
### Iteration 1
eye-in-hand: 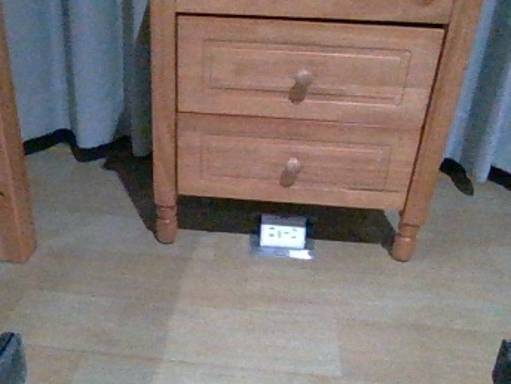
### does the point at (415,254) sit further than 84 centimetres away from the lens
Yep.


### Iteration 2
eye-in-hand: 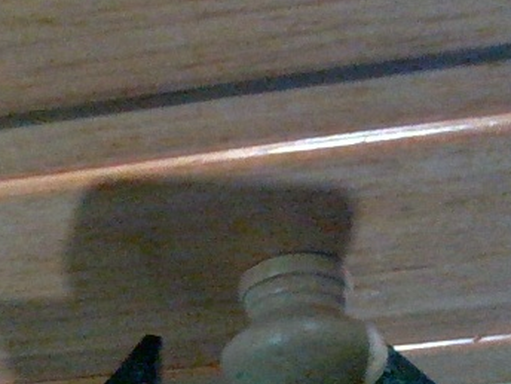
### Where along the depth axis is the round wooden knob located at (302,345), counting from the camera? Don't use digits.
Eight centimetres.

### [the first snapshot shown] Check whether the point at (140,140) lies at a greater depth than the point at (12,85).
Yep.

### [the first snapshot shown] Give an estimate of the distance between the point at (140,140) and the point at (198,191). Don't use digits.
Thirty-three centimetres.


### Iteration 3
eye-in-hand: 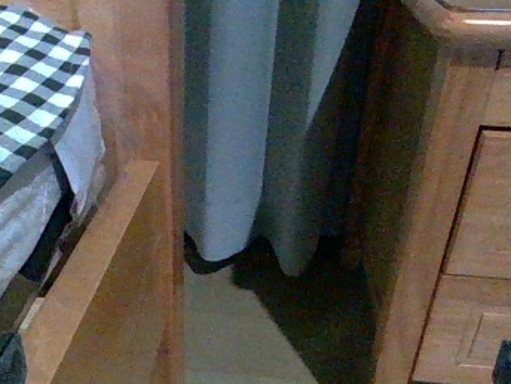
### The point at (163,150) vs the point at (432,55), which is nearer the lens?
The point at (163,150).

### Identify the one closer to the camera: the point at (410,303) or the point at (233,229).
The point at (410,303).

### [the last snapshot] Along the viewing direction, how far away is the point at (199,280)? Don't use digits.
Ninety-three centimetres.

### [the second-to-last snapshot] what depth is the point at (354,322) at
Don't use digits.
Eight centimetres.

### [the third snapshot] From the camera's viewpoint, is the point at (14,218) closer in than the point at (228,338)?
Yep.

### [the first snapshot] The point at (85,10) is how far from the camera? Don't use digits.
One hundred nine centimetres.

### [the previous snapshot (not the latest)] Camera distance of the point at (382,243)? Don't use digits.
Eight centimetres.

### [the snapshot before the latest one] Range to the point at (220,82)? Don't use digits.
Six centimetres.

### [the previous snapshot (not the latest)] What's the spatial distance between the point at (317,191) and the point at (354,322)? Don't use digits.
Two centimetres.

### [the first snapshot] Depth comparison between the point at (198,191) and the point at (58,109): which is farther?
The point at (58,109).

